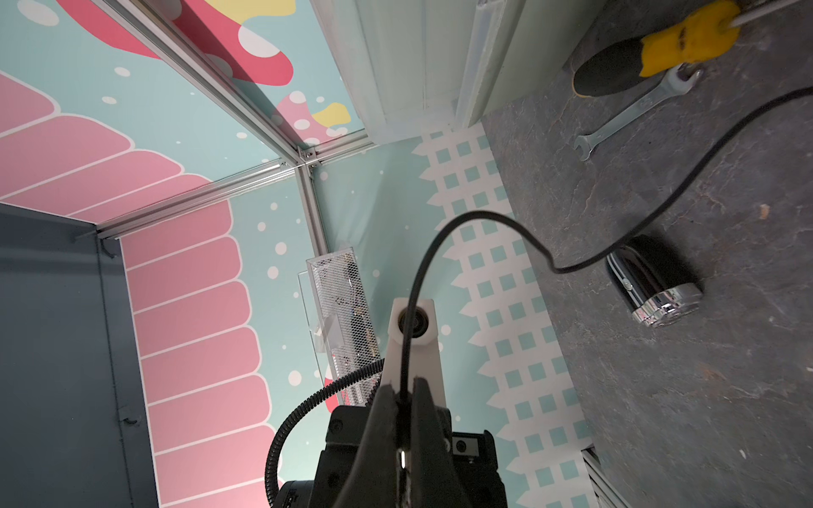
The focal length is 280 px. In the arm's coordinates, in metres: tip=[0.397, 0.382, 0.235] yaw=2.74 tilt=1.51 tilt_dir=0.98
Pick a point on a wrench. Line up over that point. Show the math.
Wrench: pixel (673, 87)
Where the gripper would land: right of the picture
Offset right in the picture ≈ -0.062 m
Offset up in the picture ≈ -0.134 m
Picture right, in the arm's axes = (cos(yaw), sin(yaw)) = (cos(2.74), sin(2.74)) = (-0.920, 0.391)
Picture up, in the arm's axes = (-sin(yaw), cos(yaw)) = (-0.391, -0.920)
Move = offset right * picture right + offset up * picture up = -0.062 * (-0.920, 0.391) + (-0.134) * (-0.391, -0.920) = (0.109, 0.099) m
Target = tip + move = (0.397, 0.382) + (0.109, 0.099) = (0.506, 0.481) m
Distance to move = sqrt(0.109^2 + 0.099^2) = 0.147 m
Lined up before the move (within 0.02 m)? 0.147 >= 0.02, so no
